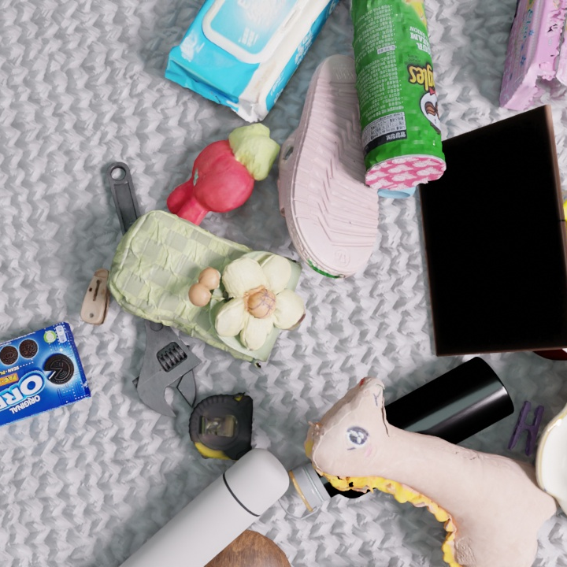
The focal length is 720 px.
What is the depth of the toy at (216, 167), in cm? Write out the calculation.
Opposite edges: (266, 126), (186, 220)
Physical span across the line of sight ≈ 12.4 cm
Span in the image = sqrt((266 - 186)^2 + (220 - 126)^2) = 123 px
Depth = focal length * physical span / span in the image = 720 * 12.4 / 123 = 72.6 cm
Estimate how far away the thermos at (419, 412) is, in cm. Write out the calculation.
Opposite edges: (296, 492), (501, 381)
Physical span across the line of sight ≈ 22.0 cm
Span in the image = sqrt((501 - 296)^2 + (492 - 381)^2) = 233 px
Depth = focal length * physical span / span in the image = 720 * 22.0 / 233 = 68.0 cm
